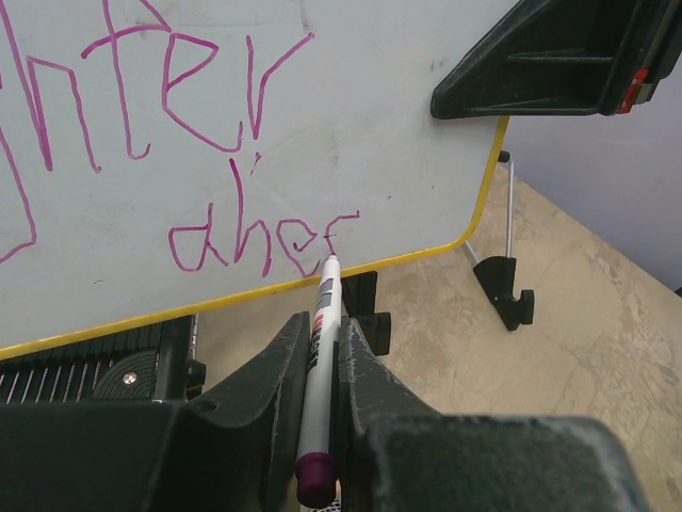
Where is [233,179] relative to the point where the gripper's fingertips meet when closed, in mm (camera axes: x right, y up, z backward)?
(-38, 57, -20)

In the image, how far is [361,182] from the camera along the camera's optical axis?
7.68 inches

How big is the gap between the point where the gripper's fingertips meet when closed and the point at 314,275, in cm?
7.0

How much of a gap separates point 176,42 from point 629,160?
56.5cm

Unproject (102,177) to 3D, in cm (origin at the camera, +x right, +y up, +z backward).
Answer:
(-8.8, 2.9, -14.7)

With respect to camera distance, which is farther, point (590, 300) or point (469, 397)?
point (590, 300)

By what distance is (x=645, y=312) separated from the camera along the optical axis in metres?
0.470

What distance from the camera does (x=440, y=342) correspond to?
34.4cm

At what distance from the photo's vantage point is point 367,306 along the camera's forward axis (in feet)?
1.027

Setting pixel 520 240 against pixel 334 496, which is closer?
pixel 334 496

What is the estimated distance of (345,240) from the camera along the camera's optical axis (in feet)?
0.695

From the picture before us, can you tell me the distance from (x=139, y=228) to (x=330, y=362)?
99 mm

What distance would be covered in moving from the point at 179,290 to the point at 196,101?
0.277ft

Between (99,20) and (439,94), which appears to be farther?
(439,94)

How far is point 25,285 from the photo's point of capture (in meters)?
0.157

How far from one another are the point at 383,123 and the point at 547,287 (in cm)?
33.4

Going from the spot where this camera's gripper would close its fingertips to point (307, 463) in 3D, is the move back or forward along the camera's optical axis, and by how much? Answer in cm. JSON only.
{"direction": "back", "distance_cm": 6.1}

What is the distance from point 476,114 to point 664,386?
1.251 feet

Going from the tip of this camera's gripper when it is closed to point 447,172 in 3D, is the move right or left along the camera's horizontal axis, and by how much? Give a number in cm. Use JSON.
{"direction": "right", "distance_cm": 5.9}

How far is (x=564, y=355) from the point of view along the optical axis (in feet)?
1.257

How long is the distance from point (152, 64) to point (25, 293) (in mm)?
101

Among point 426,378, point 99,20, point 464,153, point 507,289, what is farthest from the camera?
point 507,289

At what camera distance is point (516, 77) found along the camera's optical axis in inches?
7.27

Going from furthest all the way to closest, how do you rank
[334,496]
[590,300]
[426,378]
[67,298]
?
[590,300], [426,378], [67,298], [334,496]

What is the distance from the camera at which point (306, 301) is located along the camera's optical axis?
0.324m

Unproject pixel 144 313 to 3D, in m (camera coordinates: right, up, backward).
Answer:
(-0.092, -0.024, -0.186)

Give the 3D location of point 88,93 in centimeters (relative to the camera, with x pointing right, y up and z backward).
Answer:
(-8.3, 5.3, -13.1)
